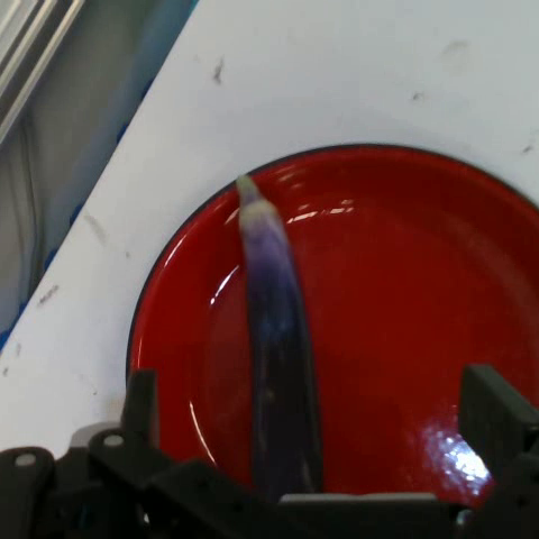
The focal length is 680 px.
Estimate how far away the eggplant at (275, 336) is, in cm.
35.2
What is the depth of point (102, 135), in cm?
77.4
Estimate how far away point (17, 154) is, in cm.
68.9
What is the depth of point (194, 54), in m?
0.447
